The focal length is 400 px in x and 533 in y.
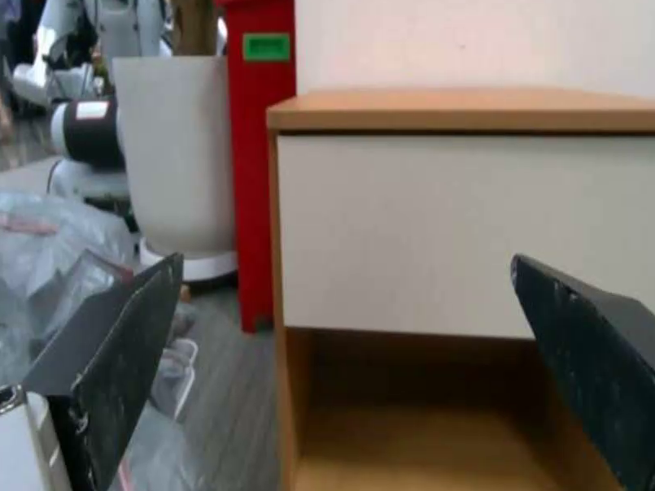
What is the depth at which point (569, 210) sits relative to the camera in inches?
13.71

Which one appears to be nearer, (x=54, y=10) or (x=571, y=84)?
(x=571, y=84)

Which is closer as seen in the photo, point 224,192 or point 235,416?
point 235,416

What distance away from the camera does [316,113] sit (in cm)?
35.2

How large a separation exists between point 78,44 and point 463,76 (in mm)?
1587

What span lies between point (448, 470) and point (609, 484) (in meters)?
0.182

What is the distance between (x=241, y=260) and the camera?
940mm

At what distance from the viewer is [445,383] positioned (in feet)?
2.283

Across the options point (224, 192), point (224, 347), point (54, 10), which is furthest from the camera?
point (54, 10)

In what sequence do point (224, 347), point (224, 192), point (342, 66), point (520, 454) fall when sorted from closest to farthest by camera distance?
point (520, 454) < point (342, 66) < point (224, 347) < point (224, 192)

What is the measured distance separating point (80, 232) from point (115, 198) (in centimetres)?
76.1

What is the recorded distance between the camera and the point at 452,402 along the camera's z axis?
65.5cm

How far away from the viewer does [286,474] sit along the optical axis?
486 millimetres

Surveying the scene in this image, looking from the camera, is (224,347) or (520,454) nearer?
(520,454)

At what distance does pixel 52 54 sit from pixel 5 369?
4.348 ft

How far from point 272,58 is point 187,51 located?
37.8cm

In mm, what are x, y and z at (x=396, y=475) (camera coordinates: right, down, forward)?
(94, 237, 541)

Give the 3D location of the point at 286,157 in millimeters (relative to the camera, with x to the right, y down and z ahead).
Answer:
(-39, -61, 367)

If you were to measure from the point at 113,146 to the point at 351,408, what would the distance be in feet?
3.363

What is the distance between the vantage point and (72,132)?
1201 millimetres

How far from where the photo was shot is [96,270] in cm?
64.5

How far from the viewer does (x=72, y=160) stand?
1260 millimetres

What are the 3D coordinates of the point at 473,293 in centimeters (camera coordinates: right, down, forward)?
(13.8, 3.4, 38.1)
